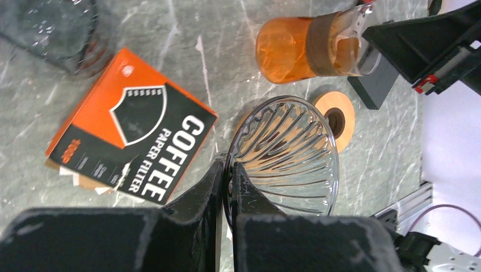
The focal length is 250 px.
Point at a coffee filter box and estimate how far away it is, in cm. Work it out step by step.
Location: (133, 149)
Endpoints: (95, 190), (172, 82)
Size in pixels = sqrt((172 - 95)**2 + (190 - 82)**2) = 133 px
True size ~ 14.7 cm
Depth = focal length * true size / size in pixels = 250 * 14.7 / 133 = 27.6 cm
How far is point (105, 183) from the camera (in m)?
0.259
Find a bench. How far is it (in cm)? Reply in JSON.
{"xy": [171, 34], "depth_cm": 32.4}
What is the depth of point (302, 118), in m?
0.176
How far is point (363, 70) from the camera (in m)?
0.263
